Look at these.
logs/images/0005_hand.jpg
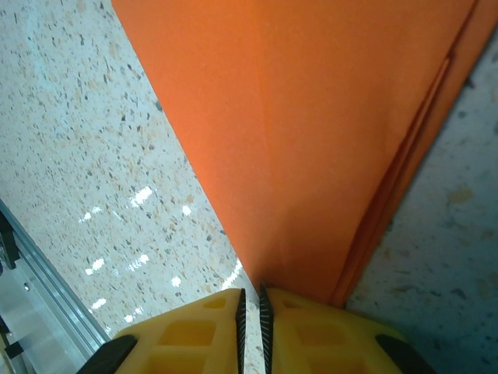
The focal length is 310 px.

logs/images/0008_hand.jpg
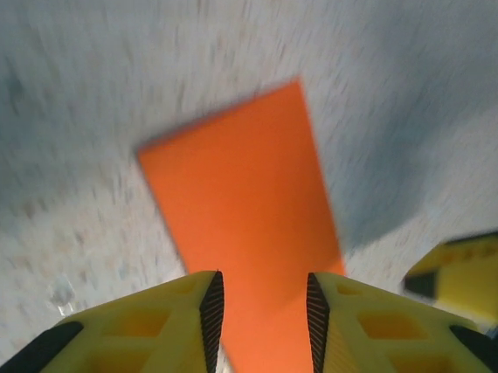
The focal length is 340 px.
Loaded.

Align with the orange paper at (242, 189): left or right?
left
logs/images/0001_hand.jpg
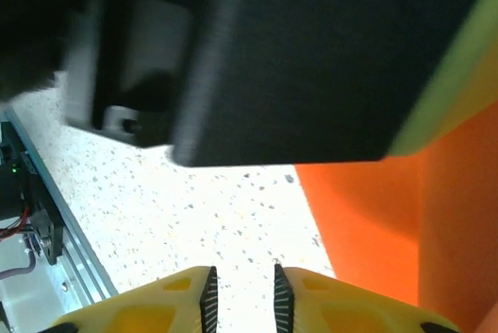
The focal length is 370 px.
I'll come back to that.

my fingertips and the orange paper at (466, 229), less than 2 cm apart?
no
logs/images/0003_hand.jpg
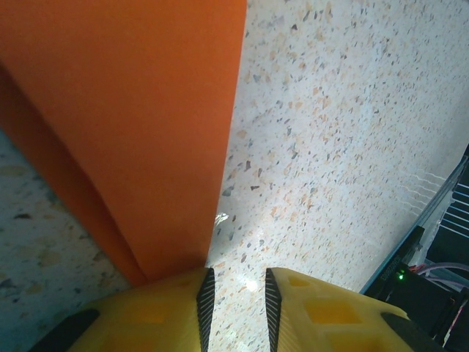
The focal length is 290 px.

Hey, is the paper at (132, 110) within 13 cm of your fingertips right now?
yes
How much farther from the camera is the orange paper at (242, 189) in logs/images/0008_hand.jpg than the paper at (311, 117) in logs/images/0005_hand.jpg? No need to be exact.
10 cm
